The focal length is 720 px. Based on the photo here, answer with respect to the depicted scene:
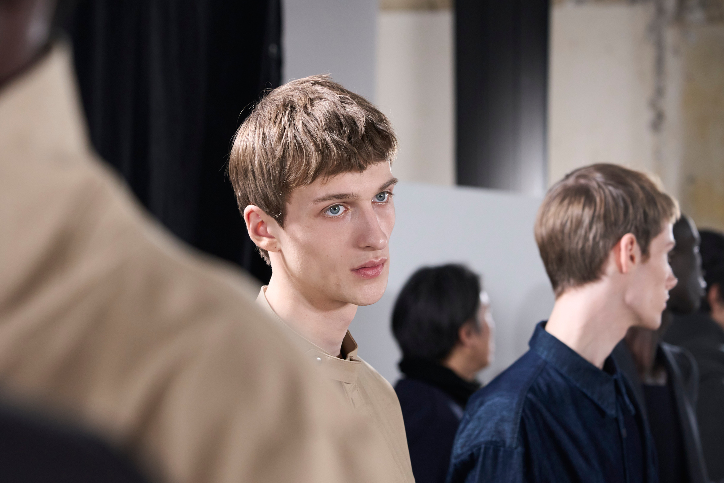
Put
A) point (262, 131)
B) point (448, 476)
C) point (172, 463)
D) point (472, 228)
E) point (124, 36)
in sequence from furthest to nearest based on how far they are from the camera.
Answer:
1. point (472, 228)
2. point (124, 36)
3. point (448, 476)
4. point (262, 131)
5. point (172, 463)

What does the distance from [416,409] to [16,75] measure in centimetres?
165

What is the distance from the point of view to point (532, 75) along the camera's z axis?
11.5 feet

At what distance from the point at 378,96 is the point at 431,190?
7.23 feet

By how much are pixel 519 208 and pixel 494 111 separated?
53.2 inches

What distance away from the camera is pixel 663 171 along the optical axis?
4.20 m

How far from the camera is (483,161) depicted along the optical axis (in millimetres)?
3470

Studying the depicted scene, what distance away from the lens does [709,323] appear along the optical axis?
8.48ft

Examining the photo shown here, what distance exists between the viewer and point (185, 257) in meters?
0.33

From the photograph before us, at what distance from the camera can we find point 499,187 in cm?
344

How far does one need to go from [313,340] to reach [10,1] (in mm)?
742

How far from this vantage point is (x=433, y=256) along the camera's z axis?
221 centimetres

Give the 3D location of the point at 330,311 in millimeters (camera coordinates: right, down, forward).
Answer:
(-44, 99, 1017)

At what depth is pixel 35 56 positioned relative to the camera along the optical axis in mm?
324

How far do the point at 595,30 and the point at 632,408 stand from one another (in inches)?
132

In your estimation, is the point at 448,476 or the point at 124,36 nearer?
the point at 448,476

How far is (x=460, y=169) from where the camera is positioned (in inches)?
140

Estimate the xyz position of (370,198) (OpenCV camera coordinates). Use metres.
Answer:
(0.01, -0.06, 1.02)

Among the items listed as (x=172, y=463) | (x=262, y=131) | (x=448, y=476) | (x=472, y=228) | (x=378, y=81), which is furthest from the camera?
(x=378, y=81)

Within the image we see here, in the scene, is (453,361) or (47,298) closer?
(47,298)

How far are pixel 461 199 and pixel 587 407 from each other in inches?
39.8

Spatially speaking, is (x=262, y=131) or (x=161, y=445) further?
(x=262, y=131)

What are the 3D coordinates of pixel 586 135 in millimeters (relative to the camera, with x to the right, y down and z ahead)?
(1324, -622, 4247)
